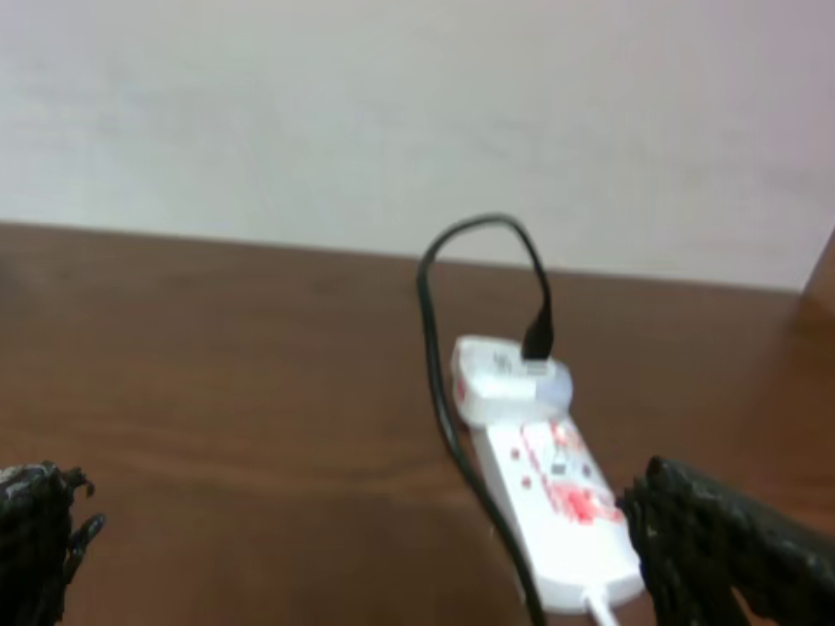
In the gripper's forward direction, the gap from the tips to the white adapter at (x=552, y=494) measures 17.1 cm.
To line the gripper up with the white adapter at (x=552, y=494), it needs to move 11.6 cm to the right.
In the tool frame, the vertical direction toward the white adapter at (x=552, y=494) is down.
